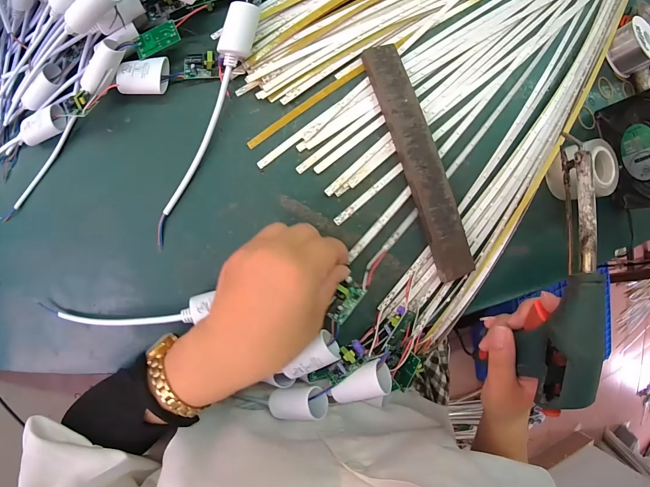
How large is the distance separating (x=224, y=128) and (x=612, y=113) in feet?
1.34

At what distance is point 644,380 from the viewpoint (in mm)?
1288

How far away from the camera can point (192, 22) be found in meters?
0.27

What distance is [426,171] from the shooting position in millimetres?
279

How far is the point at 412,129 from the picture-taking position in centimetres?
27.8

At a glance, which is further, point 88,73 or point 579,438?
point 579,438

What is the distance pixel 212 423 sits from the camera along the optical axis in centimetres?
25.0

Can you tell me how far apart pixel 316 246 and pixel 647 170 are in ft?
1.15

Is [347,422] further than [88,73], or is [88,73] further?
[347,422]

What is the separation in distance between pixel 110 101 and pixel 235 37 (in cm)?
13.0

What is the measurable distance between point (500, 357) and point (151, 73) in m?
0.35

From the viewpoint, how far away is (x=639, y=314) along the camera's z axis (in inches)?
48.84

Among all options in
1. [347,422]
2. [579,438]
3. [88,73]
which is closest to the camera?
[88,73]

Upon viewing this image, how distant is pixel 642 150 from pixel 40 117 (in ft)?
1.93

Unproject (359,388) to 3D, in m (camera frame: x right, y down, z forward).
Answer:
(0.025, 0.113, 0.263)

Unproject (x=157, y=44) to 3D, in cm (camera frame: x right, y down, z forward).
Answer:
(-14.3, -16.1, 24.4)

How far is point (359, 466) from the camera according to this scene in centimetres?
22.2

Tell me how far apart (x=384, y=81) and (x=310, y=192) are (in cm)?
11.1

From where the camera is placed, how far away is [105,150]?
26.9 cm

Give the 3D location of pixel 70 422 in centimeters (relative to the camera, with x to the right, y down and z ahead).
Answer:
(-22.5, 16.9, 23.5)

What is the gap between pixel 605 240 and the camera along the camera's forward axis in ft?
1.16

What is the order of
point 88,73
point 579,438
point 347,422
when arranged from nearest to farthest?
point 88,73 → point 347,422 → point 579,438

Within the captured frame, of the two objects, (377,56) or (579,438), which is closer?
(377,56)
